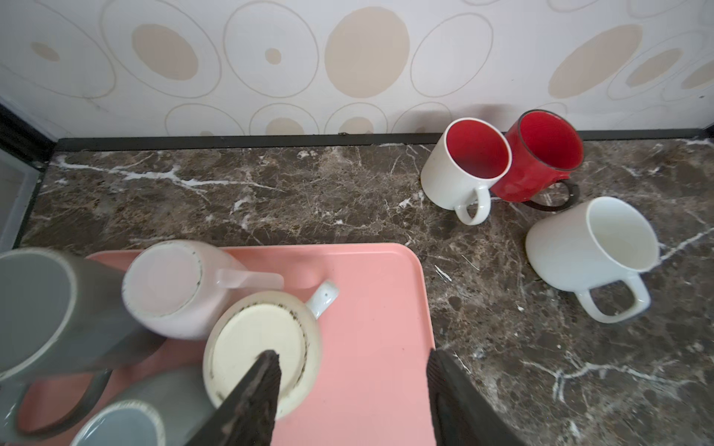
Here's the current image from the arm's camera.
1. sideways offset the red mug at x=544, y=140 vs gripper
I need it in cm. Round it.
Something like 26 centimeters to the right.
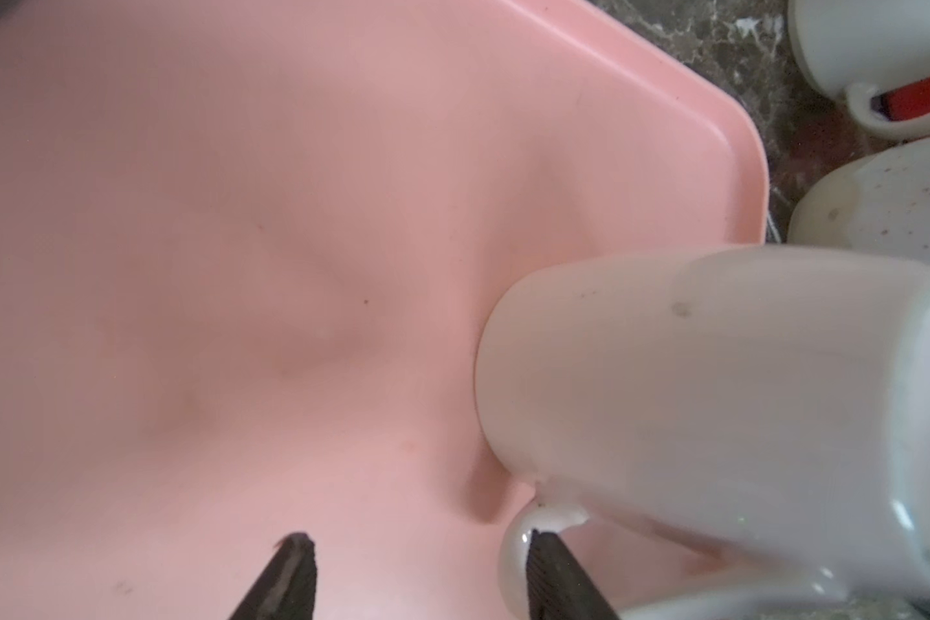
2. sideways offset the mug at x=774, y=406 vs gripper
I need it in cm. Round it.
Something like 7 centimeters to the right.
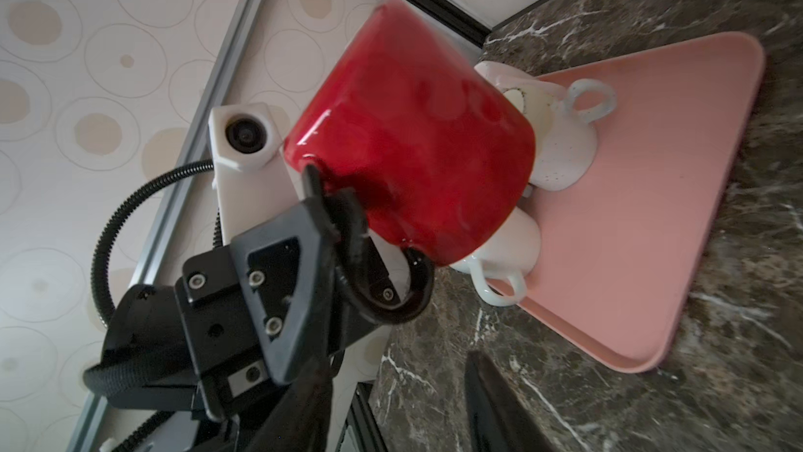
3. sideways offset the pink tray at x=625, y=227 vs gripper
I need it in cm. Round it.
Something like 21 centimeters to the right.
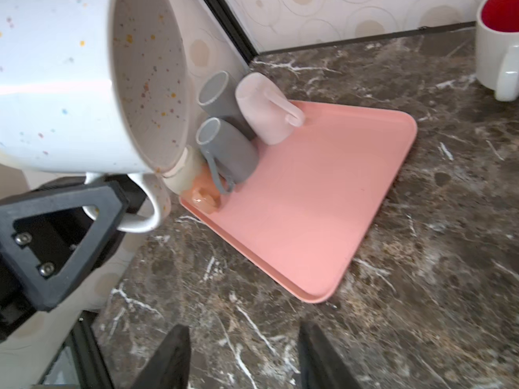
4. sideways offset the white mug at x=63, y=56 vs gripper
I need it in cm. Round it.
Something like 7 centimeters to the left.
